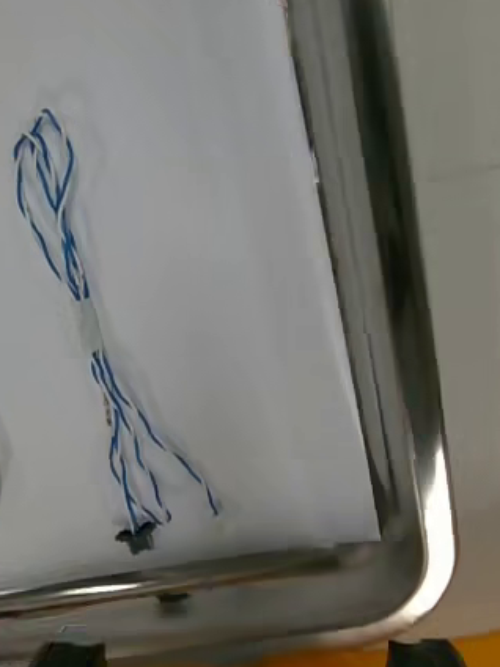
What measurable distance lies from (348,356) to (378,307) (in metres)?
0.032

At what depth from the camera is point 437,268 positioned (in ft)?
0.670

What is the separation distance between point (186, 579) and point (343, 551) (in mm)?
62

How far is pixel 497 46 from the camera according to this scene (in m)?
0.183

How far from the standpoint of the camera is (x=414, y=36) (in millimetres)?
184

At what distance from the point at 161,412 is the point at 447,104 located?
0.137 m

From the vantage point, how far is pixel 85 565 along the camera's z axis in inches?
9.51

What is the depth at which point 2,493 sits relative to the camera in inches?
9.15

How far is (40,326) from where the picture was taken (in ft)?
0.694

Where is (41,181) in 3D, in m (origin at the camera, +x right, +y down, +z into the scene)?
(-0.066, -0.048, 0.197)

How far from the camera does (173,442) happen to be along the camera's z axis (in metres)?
0.223

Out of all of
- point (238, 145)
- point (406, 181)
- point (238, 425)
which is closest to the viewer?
point (406, 181)

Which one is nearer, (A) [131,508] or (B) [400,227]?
(B) [400,227]

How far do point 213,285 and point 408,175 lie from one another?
72mm

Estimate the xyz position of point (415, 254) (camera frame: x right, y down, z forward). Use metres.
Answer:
(0.045, -0.022, 0.171)

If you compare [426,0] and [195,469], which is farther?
[195,469]

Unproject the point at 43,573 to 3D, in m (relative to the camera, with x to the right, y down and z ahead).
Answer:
(-0.083, 0.096, 0.243)

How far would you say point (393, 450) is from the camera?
20.5 centimetres

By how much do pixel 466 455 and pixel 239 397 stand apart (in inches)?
3.39

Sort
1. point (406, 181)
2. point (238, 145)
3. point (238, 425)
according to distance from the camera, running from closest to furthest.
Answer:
1. point (406, 181)
2. point (238, 145)
3. point (238, 425)

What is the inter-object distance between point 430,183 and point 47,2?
12.6 cm

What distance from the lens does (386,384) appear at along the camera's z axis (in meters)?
0.194

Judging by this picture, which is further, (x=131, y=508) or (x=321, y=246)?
(x=131, y=508)
